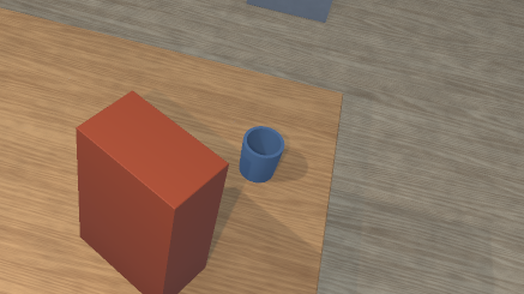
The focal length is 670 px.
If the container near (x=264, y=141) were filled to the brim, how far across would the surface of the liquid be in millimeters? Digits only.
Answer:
47
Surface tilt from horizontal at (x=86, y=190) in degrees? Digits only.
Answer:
90
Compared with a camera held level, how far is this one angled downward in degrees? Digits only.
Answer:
48
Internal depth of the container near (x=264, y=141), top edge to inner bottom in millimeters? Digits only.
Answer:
54
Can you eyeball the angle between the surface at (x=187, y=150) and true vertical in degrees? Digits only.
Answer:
90
